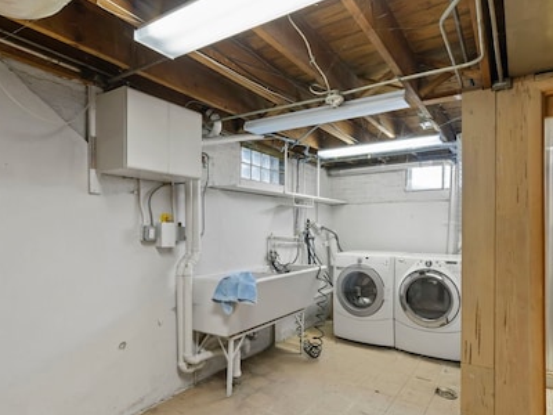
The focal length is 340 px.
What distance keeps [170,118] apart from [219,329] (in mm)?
1648

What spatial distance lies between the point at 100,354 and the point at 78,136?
4.86ft

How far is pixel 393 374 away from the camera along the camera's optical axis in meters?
3.08

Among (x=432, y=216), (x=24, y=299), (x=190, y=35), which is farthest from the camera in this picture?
(x=432, y=216)

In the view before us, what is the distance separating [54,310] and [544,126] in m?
3.20

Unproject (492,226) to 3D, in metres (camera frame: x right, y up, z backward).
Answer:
(1.39, -0.12, -2.09)

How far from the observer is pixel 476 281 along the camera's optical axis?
6.97ft

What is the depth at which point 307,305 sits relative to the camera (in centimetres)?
362

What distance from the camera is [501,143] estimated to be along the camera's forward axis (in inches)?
82.2

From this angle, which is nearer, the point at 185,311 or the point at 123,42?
the point at 123,42

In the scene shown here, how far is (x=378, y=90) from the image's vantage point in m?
2.57

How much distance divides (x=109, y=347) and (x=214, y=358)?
1.04m

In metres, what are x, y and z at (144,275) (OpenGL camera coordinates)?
(-1.01, -0.54, -2.67)

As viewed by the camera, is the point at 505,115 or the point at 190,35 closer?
the point at 190,35

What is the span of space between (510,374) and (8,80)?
3.45 meters

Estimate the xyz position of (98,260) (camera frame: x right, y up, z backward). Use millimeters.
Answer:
(-1207, -375, -2396)

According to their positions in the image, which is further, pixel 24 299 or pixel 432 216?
pixel 432 216

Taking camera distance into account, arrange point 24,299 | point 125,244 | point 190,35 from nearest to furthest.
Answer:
point 190,35, point 24,299, point 125,244

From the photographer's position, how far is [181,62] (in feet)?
8.18

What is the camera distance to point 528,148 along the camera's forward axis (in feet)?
6.54

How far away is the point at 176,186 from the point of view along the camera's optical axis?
2910 mm

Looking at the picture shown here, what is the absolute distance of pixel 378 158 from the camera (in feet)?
15.6

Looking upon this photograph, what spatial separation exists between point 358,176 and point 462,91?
9.46 ft
